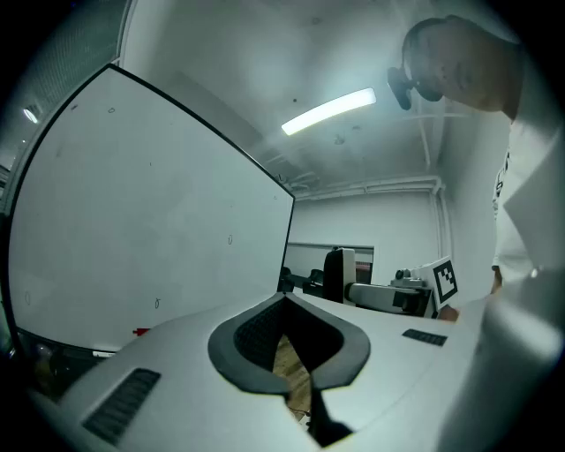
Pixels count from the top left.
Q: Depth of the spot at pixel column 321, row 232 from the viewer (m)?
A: 2.762 metres
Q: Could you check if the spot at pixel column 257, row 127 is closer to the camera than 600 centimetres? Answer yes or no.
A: yes
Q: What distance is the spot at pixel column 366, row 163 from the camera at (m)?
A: 1.922 metres
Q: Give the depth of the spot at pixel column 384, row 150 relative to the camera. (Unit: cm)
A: 159.3 centimetres
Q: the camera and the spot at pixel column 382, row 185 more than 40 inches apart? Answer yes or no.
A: yes
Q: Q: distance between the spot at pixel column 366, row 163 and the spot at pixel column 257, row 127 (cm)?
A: 213.7 centimetres
